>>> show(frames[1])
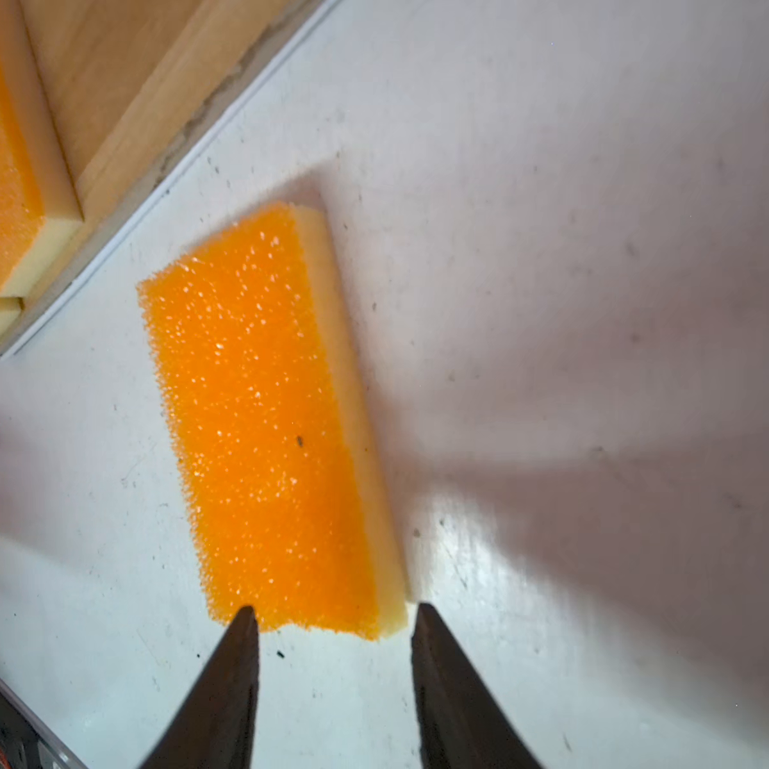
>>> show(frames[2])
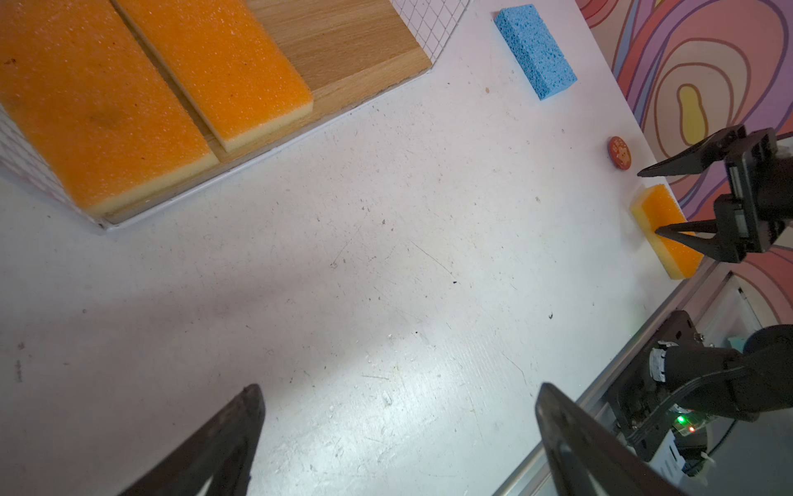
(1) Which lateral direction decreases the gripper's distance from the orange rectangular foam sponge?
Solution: left
